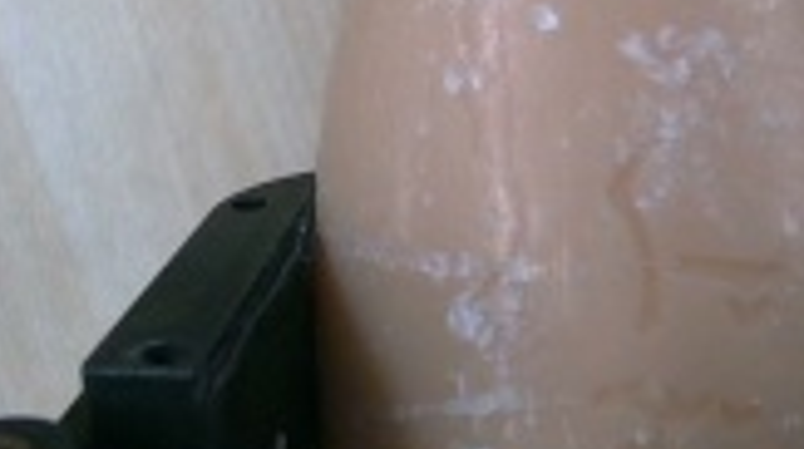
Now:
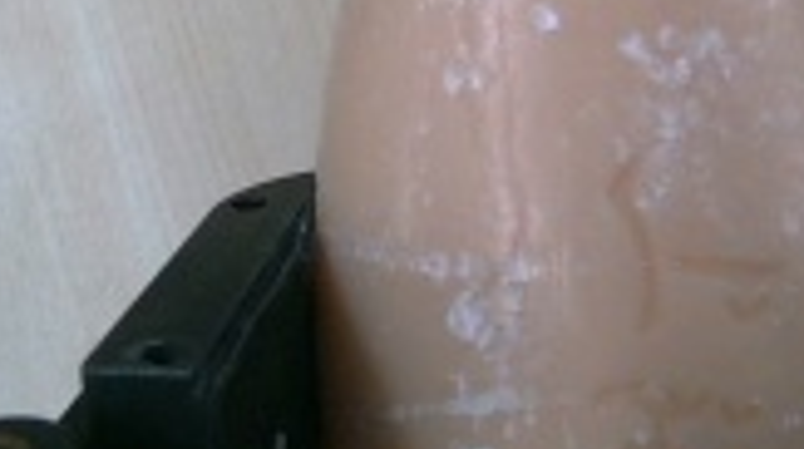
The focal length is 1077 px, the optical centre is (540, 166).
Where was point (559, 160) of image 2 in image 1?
moved
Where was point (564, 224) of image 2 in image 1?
moved
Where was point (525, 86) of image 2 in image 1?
moved
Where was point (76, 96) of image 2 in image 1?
out of view
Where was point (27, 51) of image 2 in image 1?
out of view
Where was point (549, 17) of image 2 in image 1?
moved
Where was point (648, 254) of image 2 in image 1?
moved
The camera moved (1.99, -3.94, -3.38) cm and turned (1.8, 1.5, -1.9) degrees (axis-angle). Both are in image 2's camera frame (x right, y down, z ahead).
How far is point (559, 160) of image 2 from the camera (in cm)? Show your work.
Same point in image 1: it moved, so can't triangulate
Depth by eye ≈ 7.1 cm
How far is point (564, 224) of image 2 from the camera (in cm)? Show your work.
Same point in image 1: it moved, so can't triangulate
Depth by eye ≈ 7.1 cm
